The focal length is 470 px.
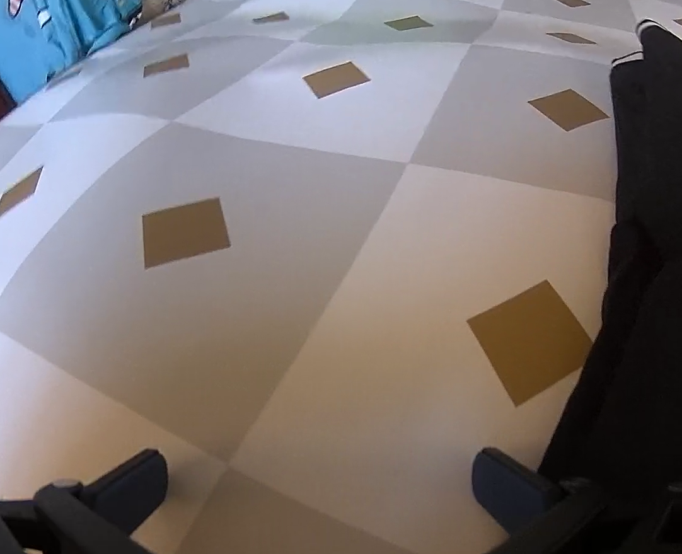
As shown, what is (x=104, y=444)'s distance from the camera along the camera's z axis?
0.507ft

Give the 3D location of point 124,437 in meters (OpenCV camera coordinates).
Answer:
(-0.082, 0.058, 0.156)

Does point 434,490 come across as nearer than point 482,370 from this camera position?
Yes

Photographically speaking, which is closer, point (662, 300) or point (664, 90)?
point (662, 300)

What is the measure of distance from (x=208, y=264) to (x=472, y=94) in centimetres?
21.6

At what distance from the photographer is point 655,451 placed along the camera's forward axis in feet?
0.417

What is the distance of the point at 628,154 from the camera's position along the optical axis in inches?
8.85

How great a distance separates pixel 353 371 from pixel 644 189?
6.86 inches

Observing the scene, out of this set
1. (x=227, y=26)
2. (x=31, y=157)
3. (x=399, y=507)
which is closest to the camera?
(x=399, y=507)

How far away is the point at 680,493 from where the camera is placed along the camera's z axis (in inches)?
2.95

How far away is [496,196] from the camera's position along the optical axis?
234mm

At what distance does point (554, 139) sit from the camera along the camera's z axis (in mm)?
260

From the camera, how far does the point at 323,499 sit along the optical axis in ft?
0.471

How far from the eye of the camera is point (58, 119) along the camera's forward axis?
36.4 centimetres

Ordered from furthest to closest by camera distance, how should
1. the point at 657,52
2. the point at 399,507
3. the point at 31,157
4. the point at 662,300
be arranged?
1. the point at 31,157
2. the point at 657,52
3. the point at 662,300
4. the point at 399,507

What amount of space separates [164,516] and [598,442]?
0.152 metres

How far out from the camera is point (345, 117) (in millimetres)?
304

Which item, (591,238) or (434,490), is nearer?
(434,490)

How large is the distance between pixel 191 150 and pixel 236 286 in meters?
0.129

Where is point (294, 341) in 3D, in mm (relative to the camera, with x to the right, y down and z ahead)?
(-19, 26, 188)

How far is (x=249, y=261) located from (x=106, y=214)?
100mm

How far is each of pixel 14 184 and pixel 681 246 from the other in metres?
0.431

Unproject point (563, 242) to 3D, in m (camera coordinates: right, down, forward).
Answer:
(0.106, -0.019, 0.207)
